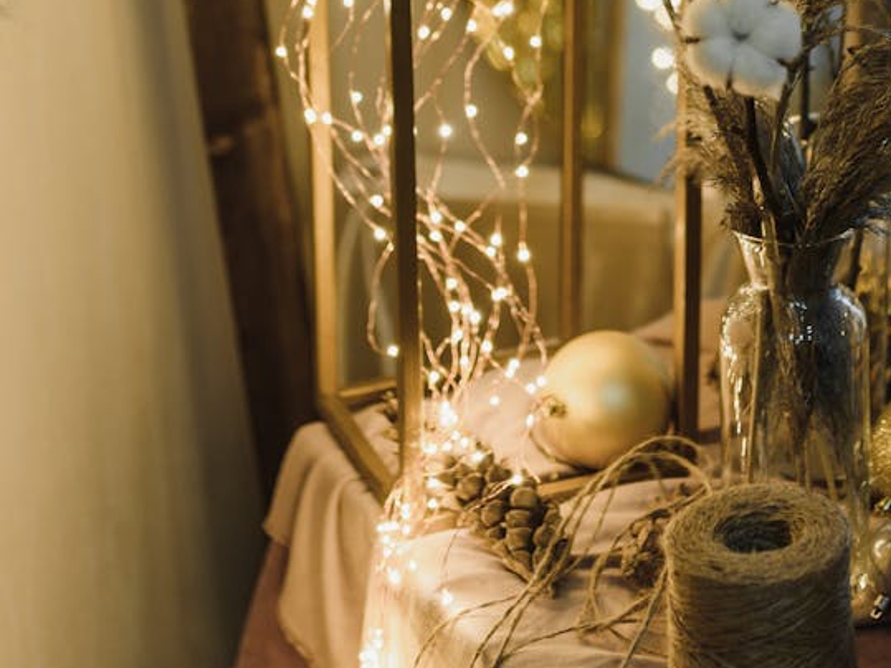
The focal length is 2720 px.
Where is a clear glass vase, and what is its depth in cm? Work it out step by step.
Pixel: (802, 384)
Opposite edges: (767, 242), (857, 610)
Size in pixels = sqrt((857 - 767)^2 + (610 - 242)^2) = 379 px
Physical size: about 18.2 cm
Distance = focal length * physical size / size in pixels = 2720 * 18.2 / 379 = 130.6 cm
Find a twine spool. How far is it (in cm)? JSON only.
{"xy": [761, 612], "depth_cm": 117.9}
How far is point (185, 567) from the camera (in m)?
1.79
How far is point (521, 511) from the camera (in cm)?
138.9
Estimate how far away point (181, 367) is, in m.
1.81
